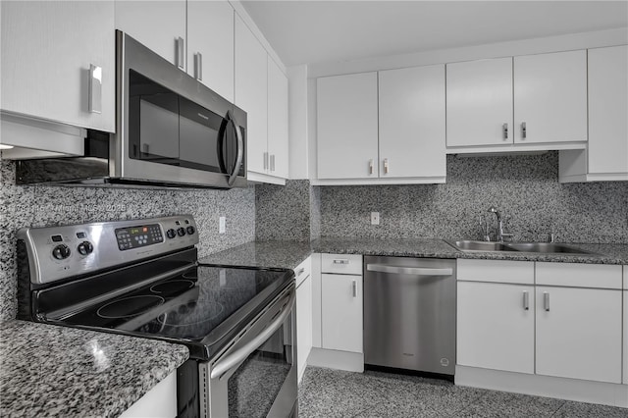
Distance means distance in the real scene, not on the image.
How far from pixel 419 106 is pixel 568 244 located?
4.81ft

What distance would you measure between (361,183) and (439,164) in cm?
59

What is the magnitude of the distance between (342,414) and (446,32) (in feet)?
8.02

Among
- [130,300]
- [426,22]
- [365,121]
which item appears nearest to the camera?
[130,300]

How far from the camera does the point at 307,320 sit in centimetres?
215

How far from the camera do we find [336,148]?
98.7 inches

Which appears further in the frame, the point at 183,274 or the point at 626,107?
the point at 626,107

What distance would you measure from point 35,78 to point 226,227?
1556 mm

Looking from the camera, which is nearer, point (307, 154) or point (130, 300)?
point (130, 300)

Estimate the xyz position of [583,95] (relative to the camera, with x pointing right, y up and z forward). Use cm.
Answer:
(179, 75, 208)

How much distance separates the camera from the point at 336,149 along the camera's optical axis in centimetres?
251

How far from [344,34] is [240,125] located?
1.10 m

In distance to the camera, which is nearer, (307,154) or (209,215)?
(209,215)

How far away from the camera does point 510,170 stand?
245 cm

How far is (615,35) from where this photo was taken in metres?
2.03

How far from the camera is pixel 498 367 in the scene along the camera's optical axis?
197 centimetres

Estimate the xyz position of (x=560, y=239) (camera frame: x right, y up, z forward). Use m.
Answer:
(1.86, -0.23, 2.36)

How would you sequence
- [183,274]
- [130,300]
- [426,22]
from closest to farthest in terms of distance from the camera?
[130,300] → [183,274] → [426,22]

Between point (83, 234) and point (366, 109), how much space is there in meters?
2.03

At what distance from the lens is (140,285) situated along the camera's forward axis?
1.21 m

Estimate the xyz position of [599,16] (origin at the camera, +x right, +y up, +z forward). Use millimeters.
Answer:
(1708, 1155, 1874)

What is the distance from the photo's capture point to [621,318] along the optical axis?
1788mm

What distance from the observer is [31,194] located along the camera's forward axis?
0.95 m
